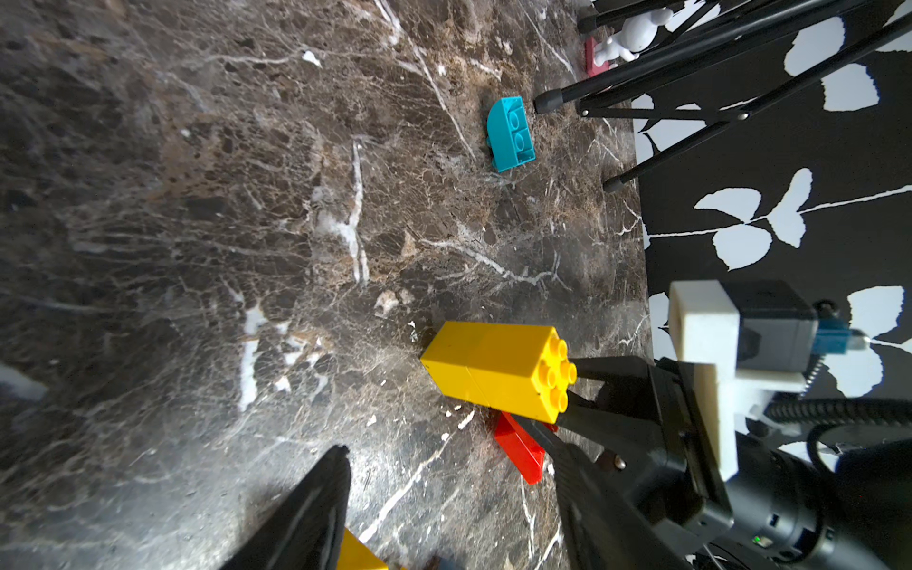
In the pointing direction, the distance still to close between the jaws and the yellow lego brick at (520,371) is 52 mm.
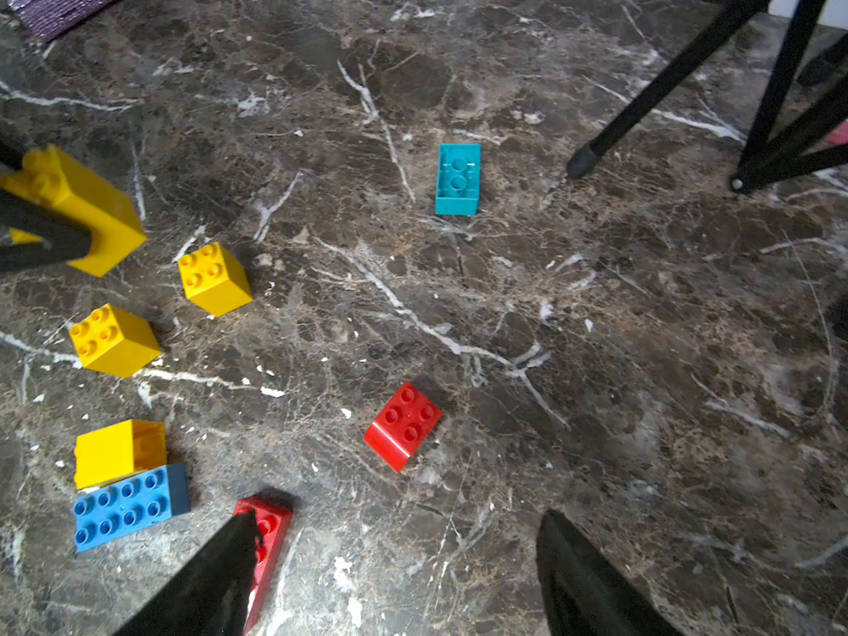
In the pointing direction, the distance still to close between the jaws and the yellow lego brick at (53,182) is 96 mm.
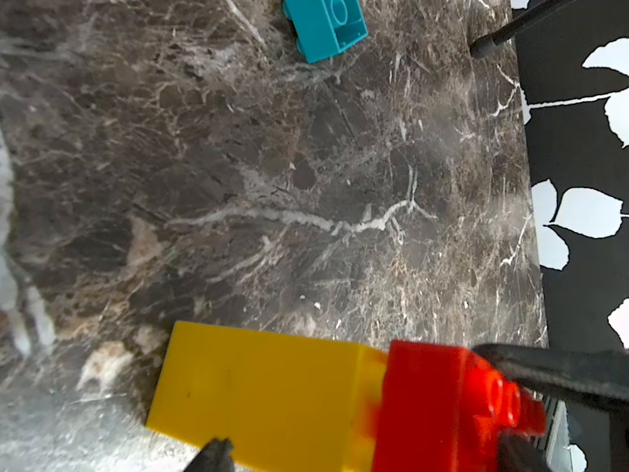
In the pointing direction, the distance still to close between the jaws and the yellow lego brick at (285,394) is 17 mm.
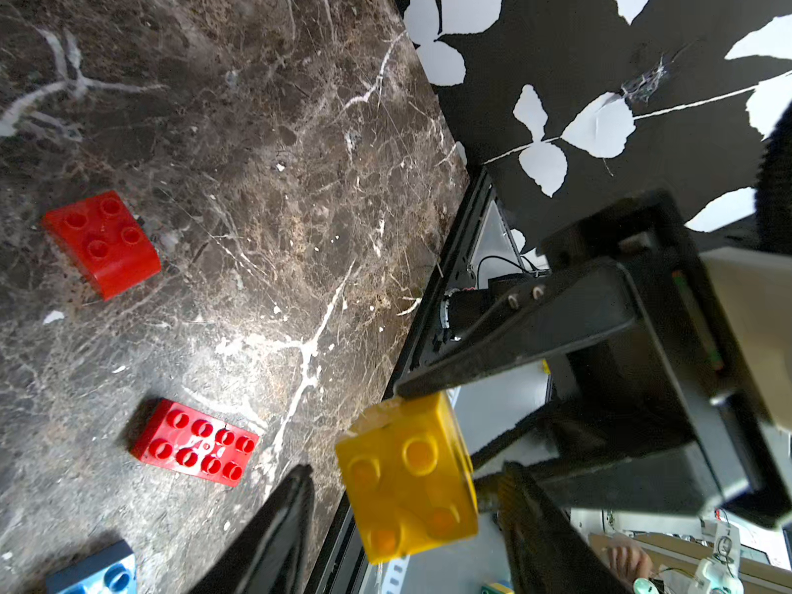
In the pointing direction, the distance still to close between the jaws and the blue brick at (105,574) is 27 mm.
